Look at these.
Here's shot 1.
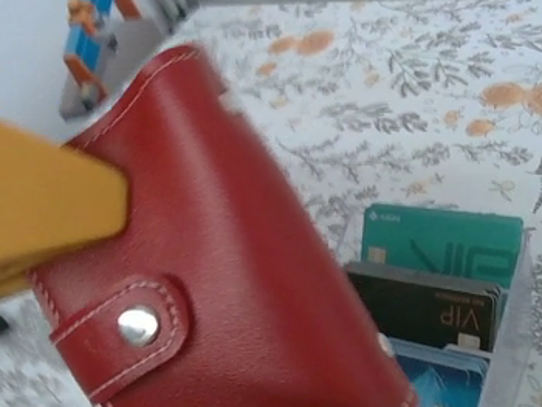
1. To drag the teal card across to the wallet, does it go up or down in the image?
Down.
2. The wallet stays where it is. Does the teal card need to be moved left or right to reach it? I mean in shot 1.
Left.
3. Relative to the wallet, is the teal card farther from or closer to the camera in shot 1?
Farther.
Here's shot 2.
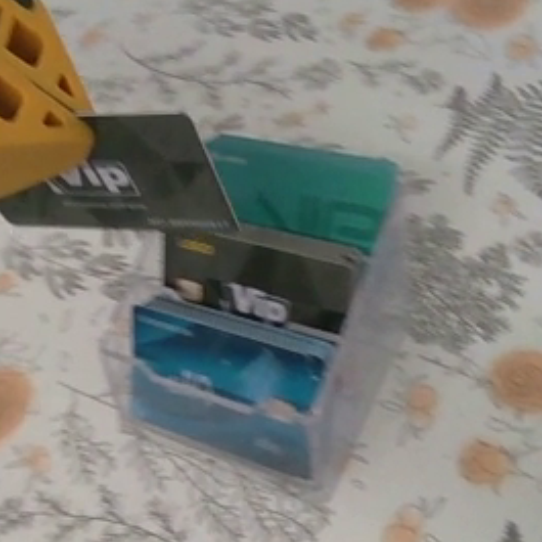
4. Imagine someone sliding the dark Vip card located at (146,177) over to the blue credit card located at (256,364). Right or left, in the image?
Right.
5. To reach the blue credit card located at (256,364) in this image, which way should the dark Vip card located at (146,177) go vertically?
Down.
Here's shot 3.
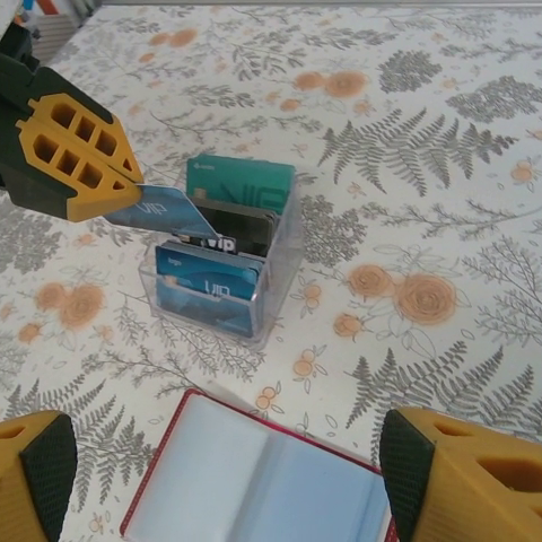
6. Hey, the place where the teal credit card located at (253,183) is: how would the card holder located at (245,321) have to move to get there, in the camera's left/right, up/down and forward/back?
Right by 0.3 inches, up by 4.0 inches, forward by 0.7 inches.
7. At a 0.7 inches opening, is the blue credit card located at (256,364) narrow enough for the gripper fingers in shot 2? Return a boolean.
False
